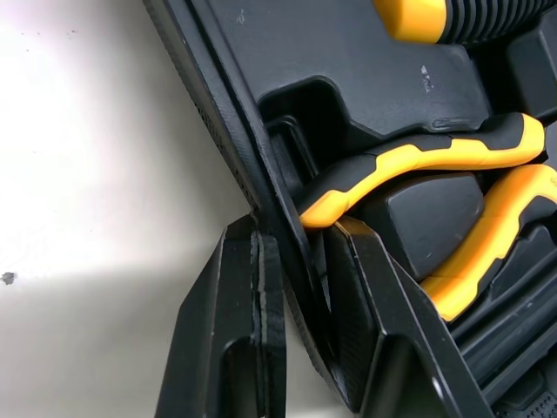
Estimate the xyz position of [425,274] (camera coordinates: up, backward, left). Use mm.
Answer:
(-20, -101, -43)

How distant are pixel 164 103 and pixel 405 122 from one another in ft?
0.23

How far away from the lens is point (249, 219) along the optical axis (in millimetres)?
83

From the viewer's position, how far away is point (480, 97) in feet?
0.38

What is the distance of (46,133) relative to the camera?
0.292ft

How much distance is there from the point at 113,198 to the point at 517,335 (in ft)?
0.45

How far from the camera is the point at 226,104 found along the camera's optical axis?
0.234ft

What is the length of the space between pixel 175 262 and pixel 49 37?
6.9 cm

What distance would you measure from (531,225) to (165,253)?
0.13m

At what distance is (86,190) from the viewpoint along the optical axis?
92mm

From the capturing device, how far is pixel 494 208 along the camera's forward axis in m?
0.11

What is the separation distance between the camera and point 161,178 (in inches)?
3.86

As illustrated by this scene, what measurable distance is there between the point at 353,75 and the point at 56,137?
0.263ft

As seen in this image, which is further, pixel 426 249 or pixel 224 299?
pixel 426 249

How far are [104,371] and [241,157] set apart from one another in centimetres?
7.0

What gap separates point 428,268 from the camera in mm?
101

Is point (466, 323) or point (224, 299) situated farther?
point (466, 323)

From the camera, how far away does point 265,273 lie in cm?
6.6

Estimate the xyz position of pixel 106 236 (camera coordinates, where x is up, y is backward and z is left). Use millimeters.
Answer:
(-8, -93, 47)

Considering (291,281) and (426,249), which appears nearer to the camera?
(291,281)

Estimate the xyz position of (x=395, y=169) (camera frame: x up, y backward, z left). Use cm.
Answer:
(1.0, -9.2, -3.2)
